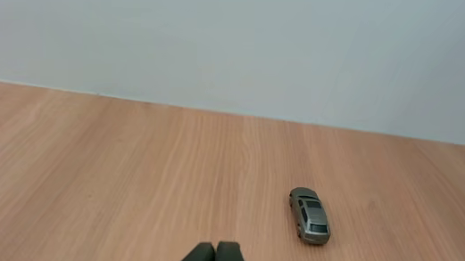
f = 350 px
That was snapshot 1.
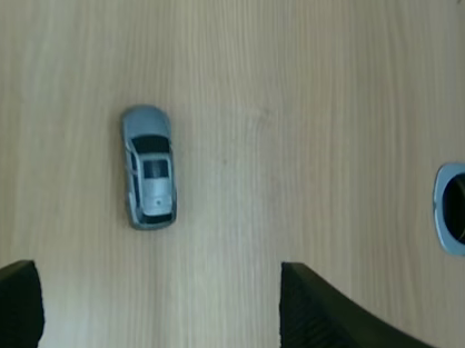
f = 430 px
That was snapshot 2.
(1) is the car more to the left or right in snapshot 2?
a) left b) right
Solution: a) left
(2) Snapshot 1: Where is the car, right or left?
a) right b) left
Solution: a) right
